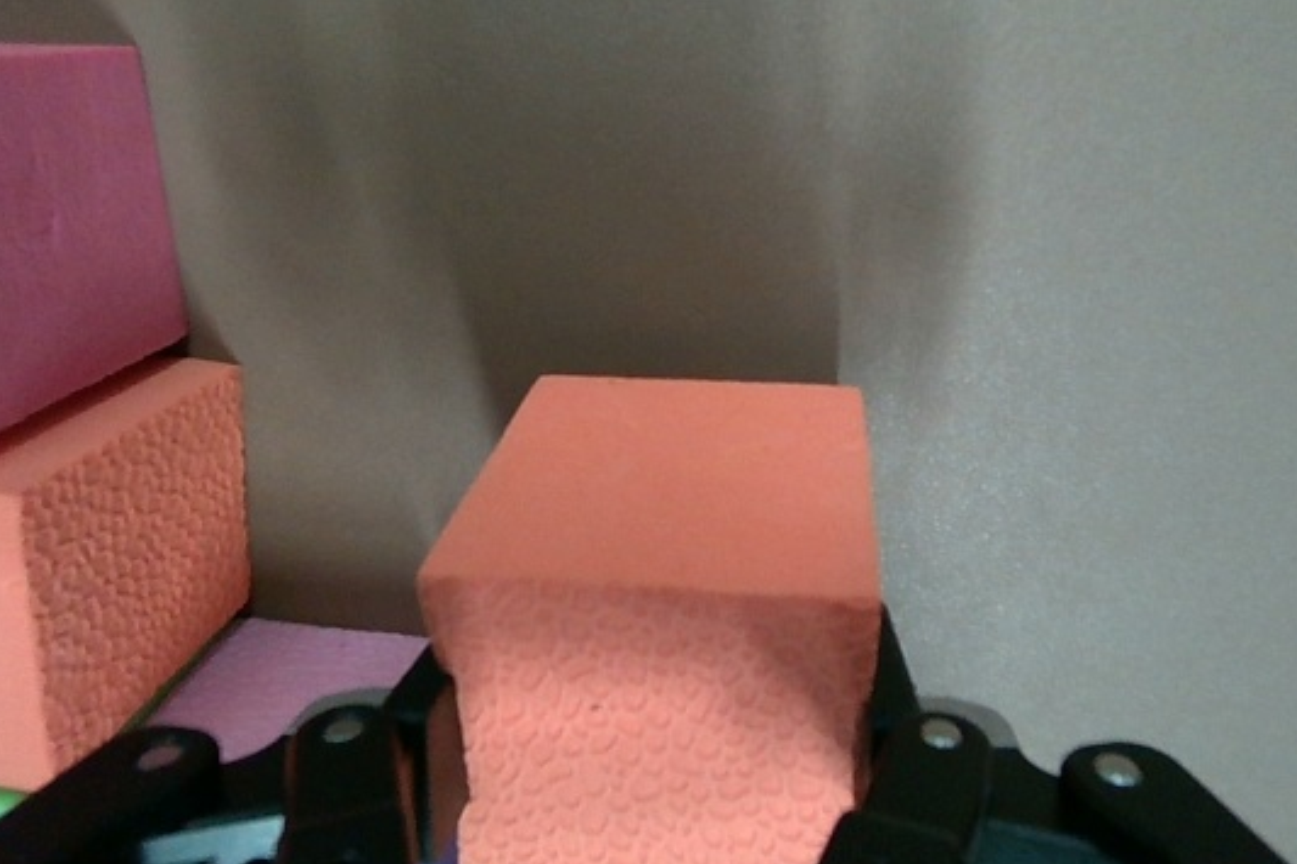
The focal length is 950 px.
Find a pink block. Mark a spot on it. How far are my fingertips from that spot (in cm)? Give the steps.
Where the fingertips would meet: pixel (673, 673), depth ≈ 16.4 cm
Pink block: pixel (62, 268), depth ≈ 16.4 cm
Forward = object depth - fingertip depth = 16.4 - 16.4 = 0.0 cm
Right of the fingertips ≈ -10.7 cm
Down from the fingertips ≈ -7.1 cm
Total distance = √(forward² + right² + down²) = √(0.0² + (-10.7)² + (-7.1)²) = 12.8 cm
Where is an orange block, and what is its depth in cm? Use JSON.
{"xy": [96, 519], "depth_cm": 16.2}
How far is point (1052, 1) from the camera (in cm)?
16.5
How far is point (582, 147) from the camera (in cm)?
17.8
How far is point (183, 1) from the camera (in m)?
0.176
